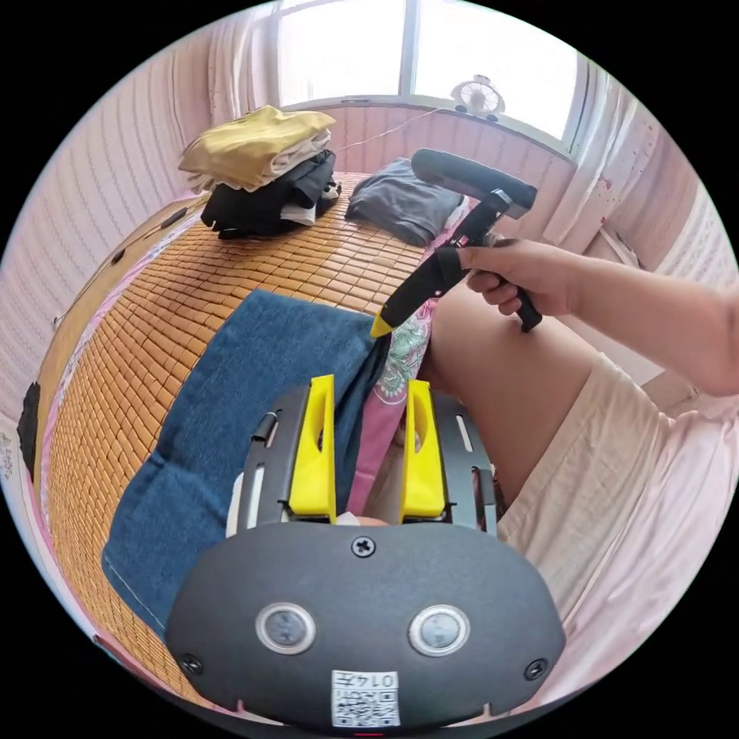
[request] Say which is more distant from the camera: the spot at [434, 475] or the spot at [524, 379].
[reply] spot at [524, 379]
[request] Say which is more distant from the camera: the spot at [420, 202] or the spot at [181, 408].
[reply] spot at [420, 202]
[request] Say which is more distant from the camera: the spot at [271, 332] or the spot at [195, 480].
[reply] spot at [271, 332]
